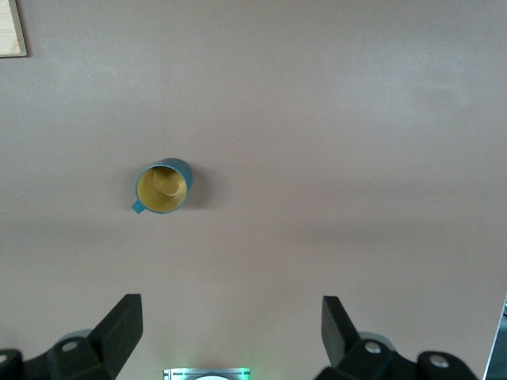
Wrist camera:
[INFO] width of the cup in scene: 9 centimetres
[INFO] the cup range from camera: 58 centimetres
